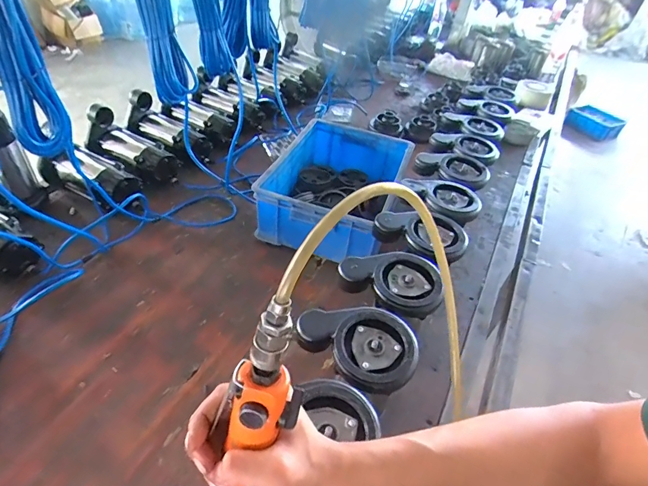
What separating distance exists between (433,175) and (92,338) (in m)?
0.774

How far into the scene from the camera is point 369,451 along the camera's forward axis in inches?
12.63

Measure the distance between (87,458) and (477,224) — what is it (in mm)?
987

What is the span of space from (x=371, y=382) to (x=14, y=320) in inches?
25.44

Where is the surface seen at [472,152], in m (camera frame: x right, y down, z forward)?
(0.376, -0.228, 0.988)

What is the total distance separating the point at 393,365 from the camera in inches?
20.39

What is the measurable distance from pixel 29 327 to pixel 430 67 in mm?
2015

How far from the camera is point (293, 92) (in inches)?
58.94

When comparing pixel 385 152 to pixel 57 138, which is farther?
pixel 385 152

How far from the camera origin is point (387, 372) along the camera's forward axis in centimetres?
50.6

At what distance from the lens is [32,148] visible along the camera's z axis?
1.774 ft

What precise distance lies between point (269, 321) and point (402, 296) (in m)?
0.396

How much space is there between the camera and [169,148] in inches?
43.16

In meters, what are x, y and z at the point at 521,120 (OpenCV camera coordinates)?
(0.796, -0.495, 1.575)

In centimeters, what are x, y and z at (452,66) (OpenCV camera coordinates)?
(65.2, -89.5, 197.8)

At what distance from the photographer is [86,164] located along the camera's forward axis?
0.970m

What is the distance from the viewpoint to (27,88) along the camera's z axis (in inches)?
19.86

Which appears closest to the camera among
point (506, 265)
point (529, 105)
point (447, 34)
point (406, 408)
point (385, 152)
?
point (406, 408)

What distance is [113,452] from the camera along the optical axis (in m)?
0.546

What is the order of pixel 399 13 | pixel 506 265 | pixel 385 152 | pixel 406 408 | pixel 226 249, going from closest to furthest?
1. pixel 406 408
2. pixel 226 249
3. pixel 506 265
4. pixel 385 152
5. pixel 399 13

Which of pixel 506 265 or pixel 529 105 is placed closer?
pixel 506 265

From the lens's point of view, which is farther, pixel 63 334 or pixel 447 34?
pixel 447 34

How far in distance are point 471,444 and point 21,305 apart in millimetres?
778
